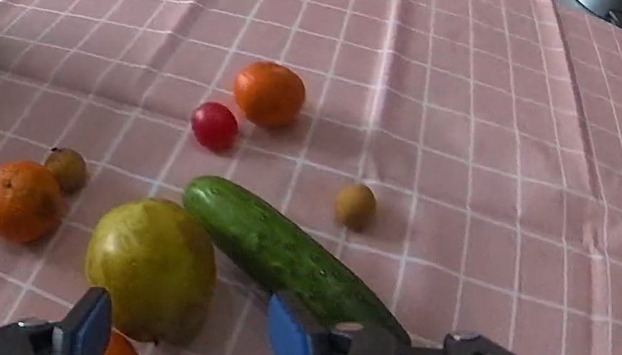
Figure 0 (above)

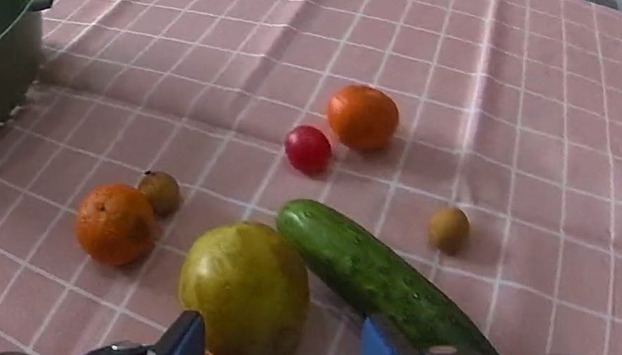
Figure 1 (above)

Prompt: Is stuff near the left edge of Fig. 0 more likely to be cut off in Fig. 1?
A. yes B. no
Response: B. no

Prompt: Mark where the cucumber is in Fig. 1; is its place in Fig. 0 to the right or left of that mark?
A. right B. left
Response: B. left

